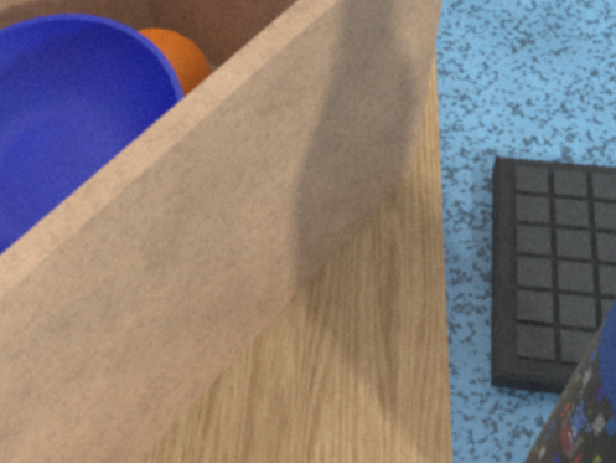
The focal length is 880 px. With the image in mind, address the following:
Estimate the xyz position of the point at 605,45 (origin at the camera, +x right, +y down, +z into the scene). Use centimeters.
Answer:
(17.8, -11.2, 54.7)

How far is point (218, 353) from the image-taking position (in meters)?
0.402

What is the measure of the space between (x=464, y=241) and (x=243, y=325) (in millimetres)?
129

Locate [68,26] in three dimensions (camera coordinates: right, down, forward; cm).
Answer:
(-11.1, -9.5, 40.3)

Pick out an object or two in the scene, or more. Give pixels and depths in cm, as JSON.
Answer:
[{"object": "bowl", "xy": [19, 134], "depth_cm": 41.0}]

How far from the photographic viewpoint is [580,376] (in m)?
0.278

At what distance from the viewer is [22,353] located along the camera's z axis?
10.60 inches

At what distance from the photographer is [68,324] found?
0.283 m

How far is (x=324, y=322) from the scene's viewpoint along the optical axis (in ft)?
1.427

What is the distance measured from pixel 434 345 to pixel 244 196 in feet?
0.461

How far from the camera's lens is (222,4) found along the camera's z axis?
48.5 cm

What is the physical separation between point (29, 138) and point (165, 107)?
0.240 ft

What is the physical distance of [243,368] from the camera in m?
0.420

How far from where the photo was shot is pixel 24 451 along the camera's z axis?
30.2cm
